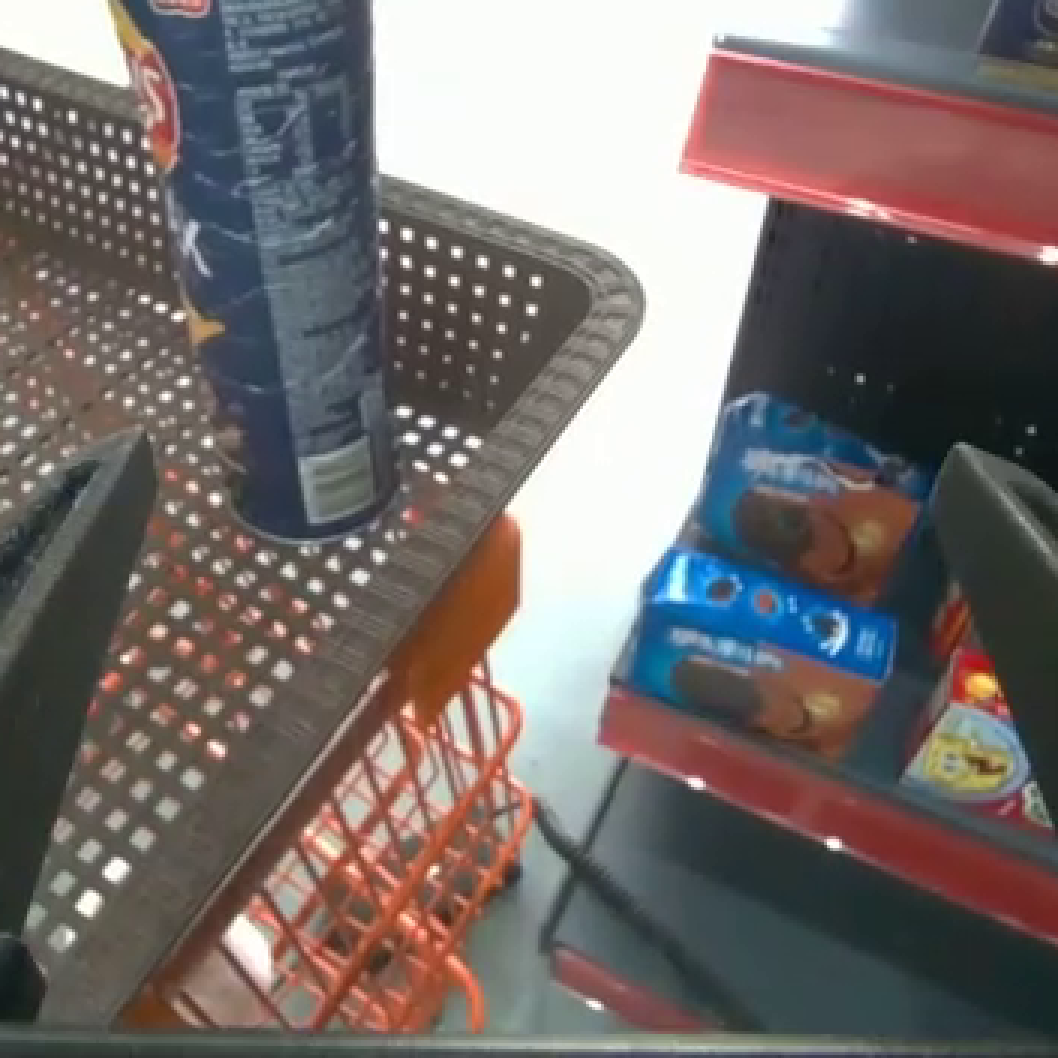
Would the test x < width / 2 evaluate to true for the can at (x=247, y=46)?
Yes
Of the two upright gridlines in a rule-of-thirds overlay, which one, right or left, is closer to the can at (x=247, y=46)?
Left
